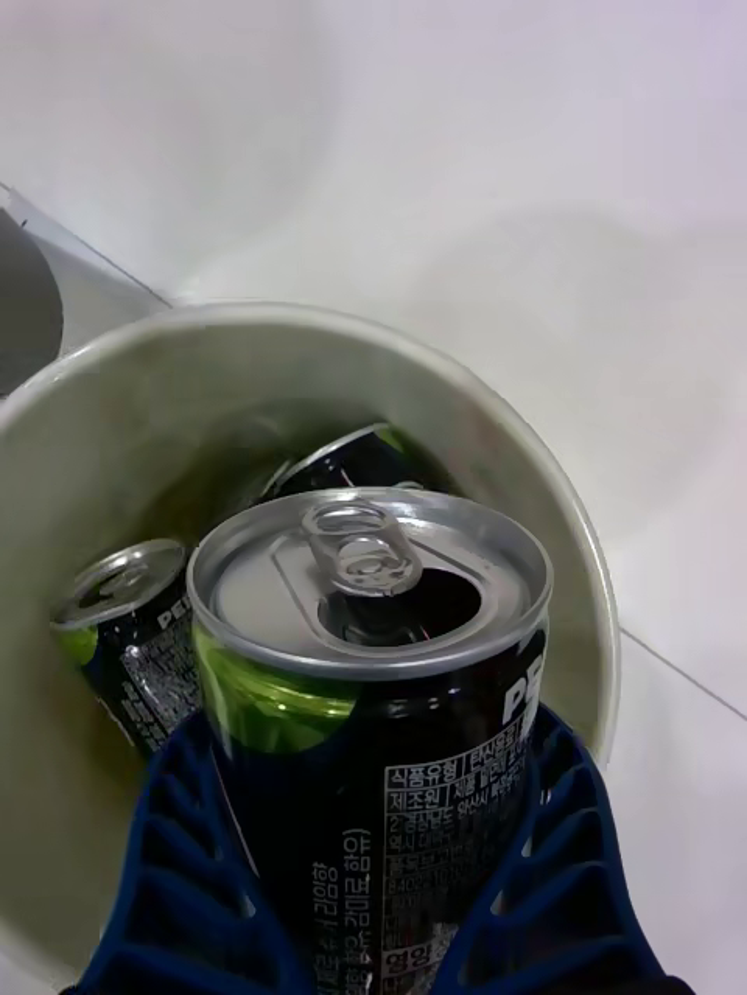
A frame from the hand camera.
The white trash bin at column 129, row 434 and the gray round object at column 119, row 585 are 6 cm apart.
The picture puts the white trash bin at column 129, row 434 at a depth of 23 cm.
